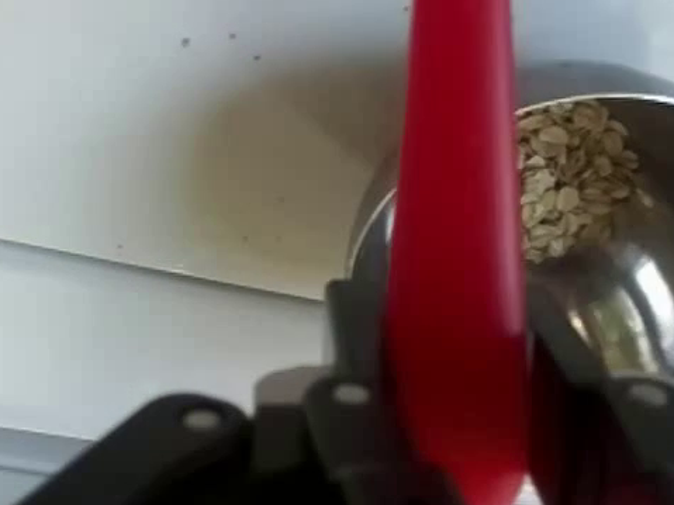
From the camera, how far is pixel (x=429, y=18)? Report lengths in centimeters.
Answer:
16.1
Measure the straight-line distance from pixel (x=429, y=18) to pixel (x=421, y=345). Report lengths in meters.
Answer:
0.051
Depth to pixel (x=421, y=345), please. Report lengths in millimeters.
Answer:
151
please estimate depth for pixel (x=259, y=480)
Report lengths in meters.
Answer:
0.118
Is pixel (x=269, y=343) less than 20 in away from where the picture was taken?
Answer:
yes
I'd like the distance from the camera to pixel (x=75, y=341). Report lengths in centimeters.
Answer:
37.4
